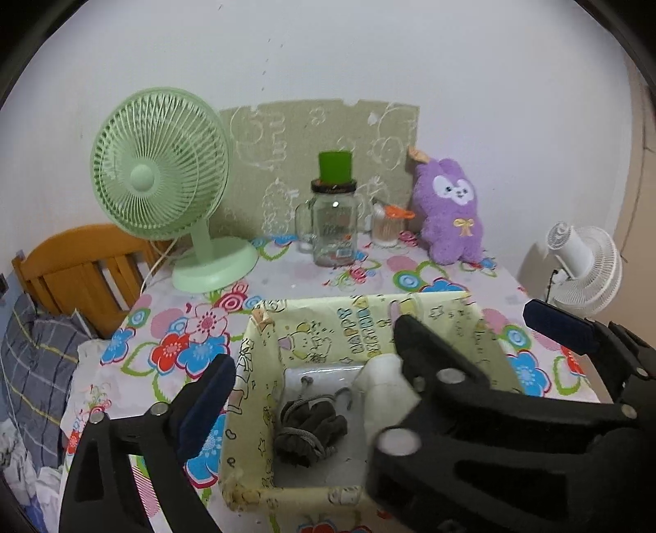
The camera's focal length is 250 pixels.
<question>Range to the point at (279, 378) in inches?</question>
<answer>about 8.9 inches</answer>
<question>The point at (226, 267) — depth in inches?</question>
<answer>about 15.8 inches</answer>
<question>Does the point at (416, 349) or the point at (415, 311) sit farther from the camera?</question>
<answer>the point at (415, 311)</answer>
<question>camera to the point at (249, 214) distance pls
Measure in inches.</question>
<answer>about 19.8 inches</answer>
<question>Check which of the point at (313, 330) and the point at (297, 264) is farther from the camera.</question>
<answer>the point at (297, 264)</answer>
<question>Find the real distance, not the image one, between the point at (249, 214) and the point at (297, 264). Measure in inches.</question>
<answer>about 6.8 inches</answer>
